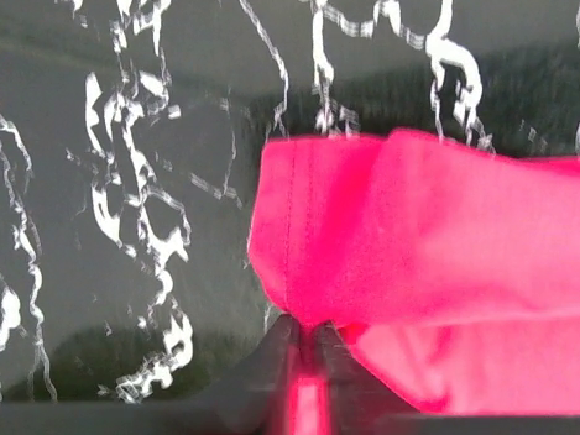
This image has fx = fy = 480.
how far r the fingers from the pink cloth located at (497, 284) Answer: roughly 8.0 cm
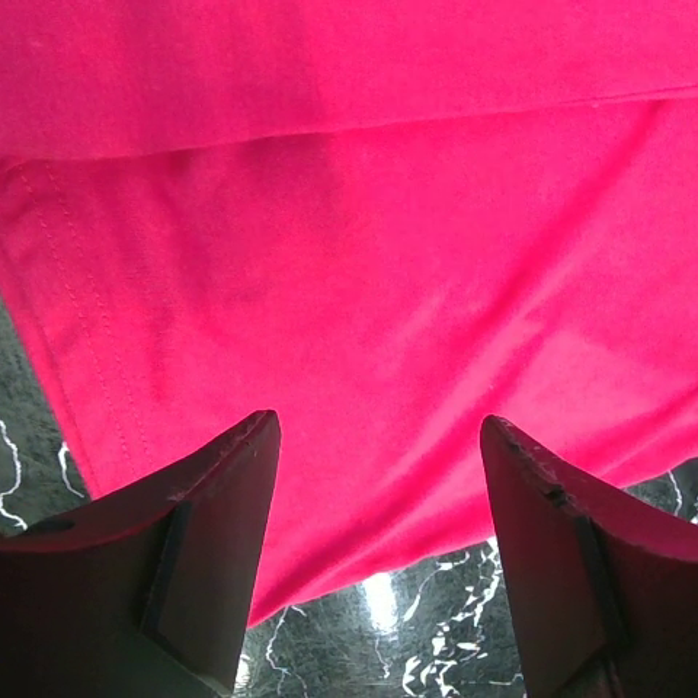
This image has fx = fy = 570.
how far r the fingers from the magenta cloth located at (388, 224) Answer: roughly 7.5 cm
